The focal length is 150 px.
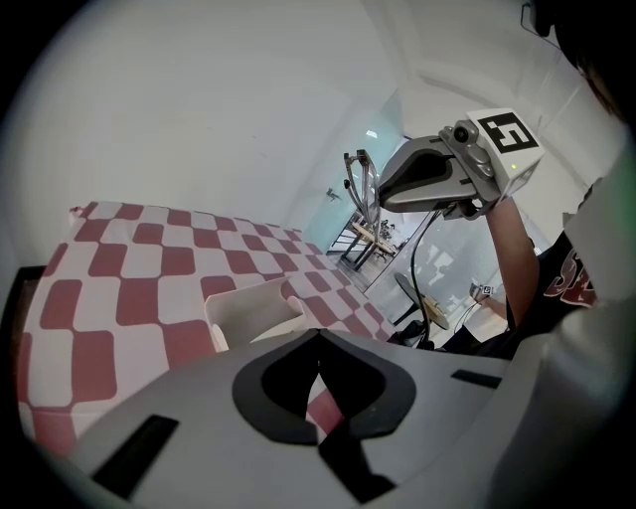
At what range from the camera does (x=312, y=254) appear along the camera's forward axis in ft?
1.981

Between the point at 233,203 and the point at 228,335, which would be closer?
the point at 228,335

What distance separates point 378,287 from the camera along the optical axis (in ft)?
6.717

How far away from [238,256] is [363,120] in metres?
1.679

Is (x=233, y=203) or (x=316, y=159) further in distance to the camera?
(x=316, y=159)

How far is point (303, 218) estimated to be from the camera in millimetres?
1576

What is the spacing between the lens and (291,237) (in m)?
0.631

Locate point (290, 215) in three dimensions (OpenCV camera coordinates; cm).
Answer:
(-26.7, -40.5, 146.8)

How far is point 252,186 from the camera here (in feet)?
3.283

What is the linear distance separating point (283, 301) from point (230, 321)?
0.396 ft

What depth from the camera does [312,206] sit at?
153.8cm

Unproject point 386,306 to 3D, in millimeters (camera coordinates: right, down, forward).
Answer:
(1000, 747, 2005)

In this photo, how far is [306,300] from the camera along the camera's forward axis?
0.355m

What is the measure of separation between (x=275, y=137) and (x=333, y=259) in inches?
94.82

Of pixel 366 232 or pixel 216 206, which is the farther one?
pixel 366 232

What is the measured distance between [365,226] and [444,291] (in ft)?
6.381

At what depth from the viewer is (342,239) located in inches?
128.49

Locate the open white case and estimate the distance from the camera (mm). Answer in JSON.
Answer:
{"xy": [252, 308], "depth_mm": 237}

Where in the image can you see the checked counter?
(119, 297)
